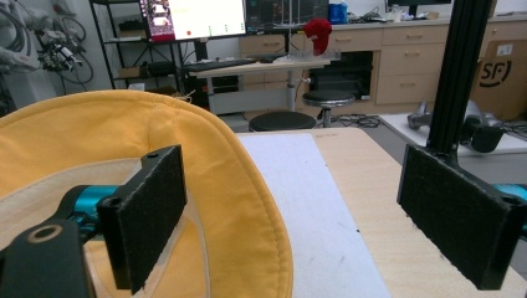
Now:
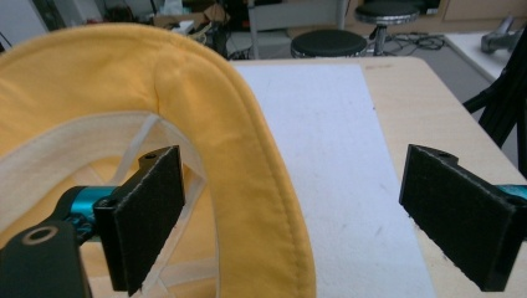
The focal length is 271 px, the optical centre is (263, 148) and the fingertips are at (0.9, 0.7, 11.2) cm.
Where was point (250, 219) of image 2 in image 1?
[235, 221]
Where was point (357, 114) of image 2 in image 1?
[312, 170]
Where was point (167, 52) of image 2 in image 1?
[160, 109]
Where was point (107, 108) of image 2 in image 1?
[100, 158]
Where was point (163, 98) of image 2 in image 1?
[155, 144]
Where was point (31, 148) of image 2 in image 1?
[18, 197]
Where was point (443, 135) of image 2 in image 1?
[384, 184]
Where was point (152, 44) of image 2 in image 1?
[147, 104]
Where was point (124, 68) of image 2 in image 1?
[121, 123]
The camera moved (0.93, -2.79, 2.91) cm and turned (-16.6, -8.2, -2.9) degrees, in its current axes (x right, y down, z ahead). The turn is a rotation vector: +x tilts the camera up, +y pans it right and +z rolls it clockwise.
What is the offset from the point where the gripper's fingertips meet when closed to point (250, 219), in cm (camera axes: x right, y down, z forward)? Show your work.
Match in image 1: (235, 221)
Lens distortion: small
Without the rotation = (235, 221) rotated by (16.6, 8.2, 2.9) degrees = (273, 140)
Parallax in y = 140 - 219 = -79 px
Pixels from centre = 140 - 148 = -8 px
Depth = (focal length * move down - pixels from centre * move ahead) / parallax = (271 * (-2.79) - (-8) * 2.91) / (-79) = (-756.09 - (-23.28)) / (-79) = -732.81 / (-79) = 9.3 cm
Right of the camera = (x - centre x) * depth / focal length = (250 - 263) * 9.3 / 271 = -0.4 cm
Down from the camera = (y - centre y) * depth / focal length = (219 - 148) * 9.3 / 271 = 2.4 cm
From the fingertips = (right, down, depth) - fingertips = (-0.4, 2.4, 9.3) - (0.9, 0.7, 11.2) = (-1.3, 1.7, -1.9) cm
If I closed now, would that point be between the fingertips? maybe
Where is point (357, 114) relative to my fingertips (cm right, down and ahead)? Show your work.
Match in image 1: (312, 170)
Lens distortion: small
Without the rotation = (312, 170) rotated by (16.6, 8.2, 2.9) degrees = (356, 93)
Parallax in y = 93 - 114 = -21 px
Pixels from centre = 93 - 148 = -55 px
Depth = (focal length * move down - pixels from centre * move ahead) / parallax = (271 * (-2.79) - (-55) * 2.91) / (-21) = (-756.09 - (-160.05)) / (-21) = -596.04 / (-21) = 28.4 cm
Right of the camera = (x - centre x) * depth / focal length = (357 - 263) * 28.4 / 271 = 9.9 cm
Down from the camera = (y - centre y) * depth / focal length = (114 - 148) * 28.4 / 271 = -3.6 cm
From the fingertips = (right, down, depth) - fingertips = (9.9, -3.6, 28.4) - (0.9, 0.7, 11.2) = (9.0, -4.3, 17.2) cm
If I closed now, would that point be between the fingertips? no
